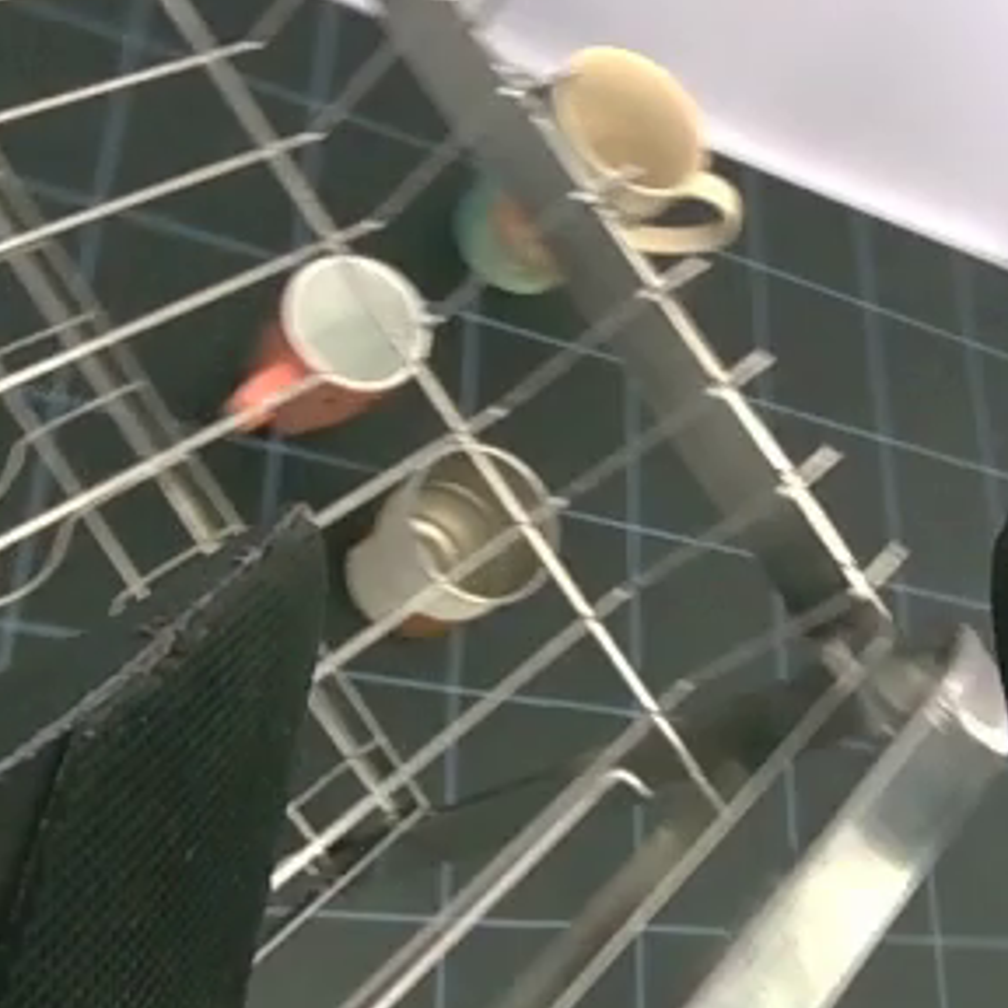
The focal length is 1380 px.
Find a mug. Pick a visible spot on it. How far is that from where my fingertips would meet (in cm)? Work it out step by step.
Where the fingertips would meet: pixel (655, 533), depth: about 14.9 cm
Mug: pixel (351, 330), depth: about 64.0 cm
Ahead = object depth - fingertip depth = 64.0 - 14.9 = 49.1 cm
Right of the fingertips: about -15.2 cm
Down from the fingertips: about -3.4 cm
Straight-line distance = sqrt(ahead^2 + right^2 + down^2) = sqrt(49.1^2 + (-15.2)^2 + (-3.4)^2) = 51.5 cm
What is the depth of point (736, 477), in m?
0.368
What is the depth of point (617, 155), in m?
0.781
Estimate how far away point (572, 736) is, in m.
0.717
